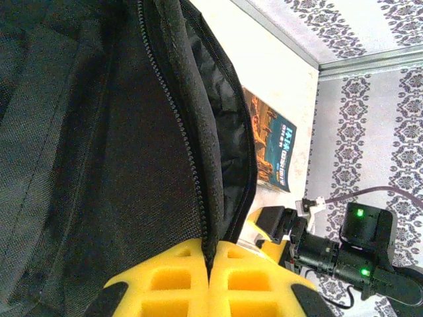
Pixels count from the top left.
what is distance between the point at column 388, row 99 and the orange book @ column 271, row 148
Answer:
35.2 cm.
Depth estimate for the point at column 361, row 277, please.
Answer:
36.0 cm.
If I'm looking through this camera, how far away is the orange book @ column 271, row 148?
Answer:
54.6 cm.
